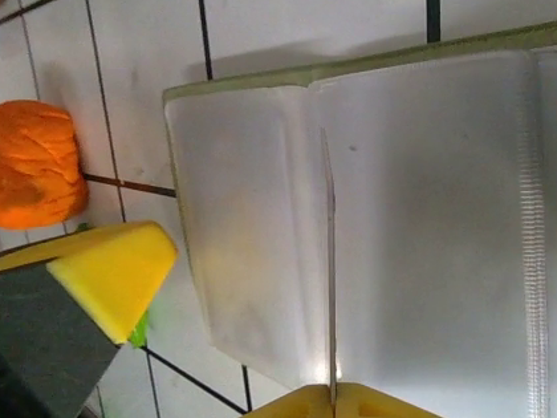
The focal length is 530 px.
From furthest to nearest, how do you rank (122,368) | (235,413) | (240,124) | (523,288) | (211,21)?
1. (122,368)
2. (235,413)
3. (211,21)
4. (240,124)
5. (523,288)

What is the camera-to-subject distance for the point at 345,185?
0.475 feet

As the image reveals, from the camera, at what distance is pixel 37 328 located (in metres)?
0.17

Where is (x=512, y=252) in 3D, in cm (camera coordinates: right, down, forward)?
(5.2, 1.0, 11.3)

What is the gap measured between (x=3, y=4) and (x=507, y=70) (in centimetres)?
36.0

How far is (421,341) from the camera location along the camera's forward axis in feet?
0.45

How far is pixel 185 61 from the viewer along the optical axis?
21.4 centimetres

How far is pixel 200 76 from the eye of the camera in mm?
208

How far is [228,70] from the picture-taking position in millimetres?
193

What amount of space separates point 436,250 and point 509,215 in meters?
0.02

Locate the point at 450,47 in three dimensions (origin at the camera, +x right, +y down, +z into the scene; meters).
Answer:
(0.041, -0.038, 0.122)

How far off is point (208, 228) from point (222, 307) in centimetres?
3.2

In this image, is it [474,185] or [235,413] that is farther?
[235,413]

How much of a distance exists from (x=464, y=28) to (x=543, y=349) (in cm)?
7.6

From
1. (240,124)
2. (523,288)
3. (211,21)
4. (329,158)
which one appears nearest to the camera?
(523,288)

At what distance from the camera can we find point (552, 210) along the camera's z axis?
10.5cm

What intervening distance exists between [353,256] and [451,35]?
0.06 meters

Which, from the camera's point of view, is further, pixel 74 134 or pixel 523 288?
pixel 74 134

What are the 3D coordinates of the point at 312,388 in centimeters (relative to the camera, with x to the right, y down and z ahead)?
(0.6, 3.0, 8.7)

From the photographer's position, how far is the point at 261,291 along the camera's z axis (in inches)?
7.25

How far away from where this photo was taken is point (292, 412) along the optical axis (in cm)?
7.9

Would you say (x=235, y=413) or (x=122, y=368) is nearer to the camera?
(x=235, y=413)
